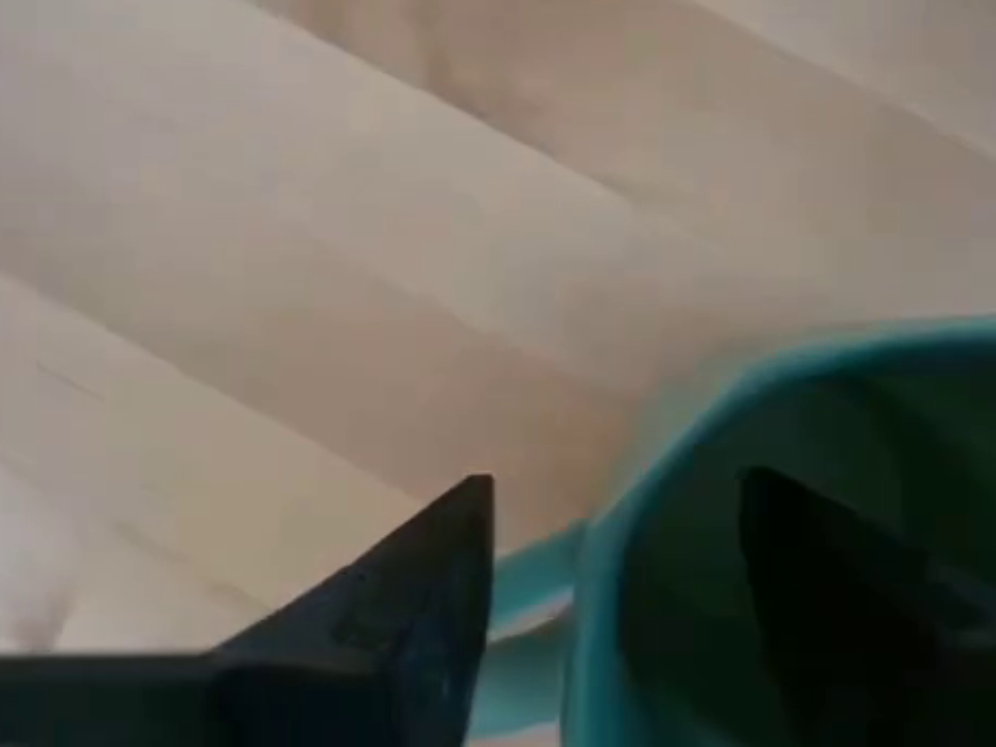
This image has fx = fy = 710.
How far are you from the green mug near 945,538? Measure from the fingertips. No need to be exact. -> approximately 4 in
